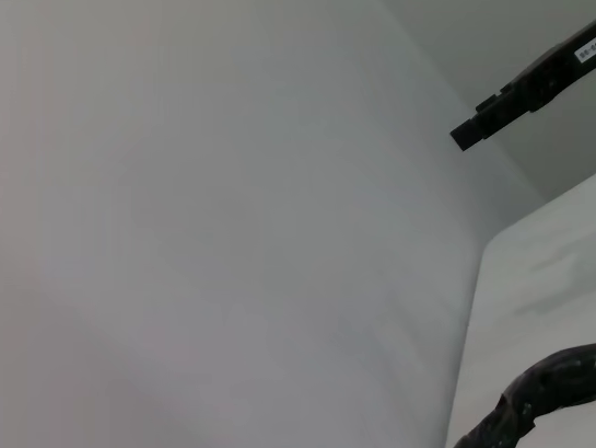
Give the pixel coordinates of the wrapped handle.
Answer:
[545,398]

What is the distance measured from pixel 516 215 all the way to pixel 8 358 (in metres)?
0.711

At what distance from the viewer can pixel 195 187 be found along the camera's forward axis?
1.531 feet

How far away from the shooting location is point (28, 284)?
0.335 m

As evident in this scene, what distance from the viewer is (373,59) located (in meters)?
0.791

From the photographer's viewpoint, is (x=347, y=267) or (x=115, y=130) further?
(x=347, y=267)

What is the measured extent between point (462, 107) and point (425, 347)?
0.412 meters

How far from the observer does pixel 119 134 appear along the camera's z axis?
438 millimetres

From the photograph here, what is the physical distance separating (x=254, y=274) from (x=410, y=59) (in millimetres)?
500

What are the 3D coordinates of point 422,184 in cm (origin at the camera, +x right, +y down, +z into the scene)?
(13.6, -4.3, 73.4)

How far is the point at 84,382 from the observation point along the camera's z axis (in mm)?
334

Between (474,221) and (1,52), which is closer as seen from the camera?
(1,52)

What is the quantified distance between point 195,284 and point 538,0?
59.7cm

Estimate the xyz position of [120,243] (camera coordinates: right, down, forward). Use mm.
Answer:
(-106, 12, 395)

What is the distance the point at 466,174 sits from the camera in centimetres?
83.1

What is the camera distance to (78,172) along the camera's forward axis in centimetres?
39.6

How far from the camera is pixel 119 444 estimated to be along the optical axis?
0.330 m

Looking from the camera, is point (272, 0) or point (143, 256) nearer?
point (143, 256)
